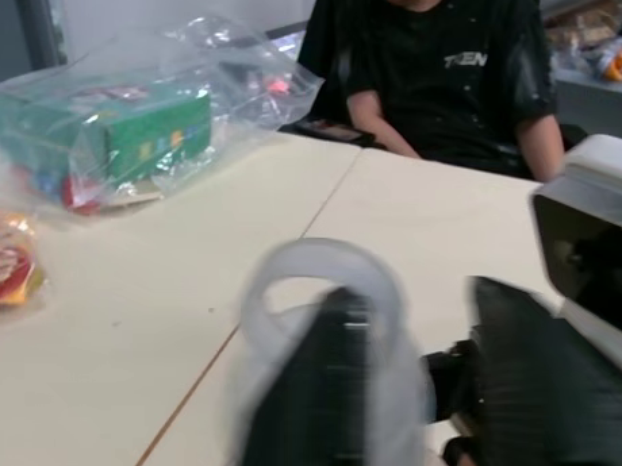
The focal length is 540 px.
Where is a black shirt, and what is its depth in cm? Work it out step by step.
Location: (459, 72)
Edge pixels: (381, 97), (545, 43)
Span in pixels = sqrt((545 - 381)^2 + (97 - 43)^2) = 173 px
Actual span: about 34.1 cm
Distance from the camera = focal length * actual span / span in pixels = 540 * 34.1 / 173 = 106.4 cm
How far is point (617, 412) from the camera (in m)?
0.069
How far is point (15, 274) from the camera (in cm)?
37.3
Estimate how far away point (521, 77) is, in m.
1.028
